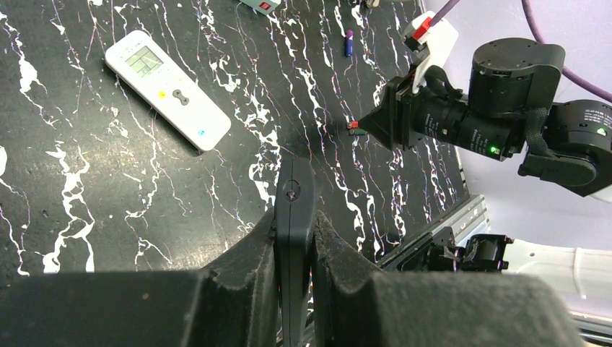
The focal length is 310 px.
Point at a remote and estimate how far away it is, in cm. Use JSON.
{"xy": [136, 58], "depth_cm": 29.8}
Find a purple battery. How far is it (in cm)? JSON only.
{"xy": [349, 32], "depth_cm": 52.2}
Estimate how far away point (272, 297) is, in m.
0.093
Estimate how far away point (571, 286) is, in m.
0.424
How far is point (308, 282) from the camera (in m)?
0.116
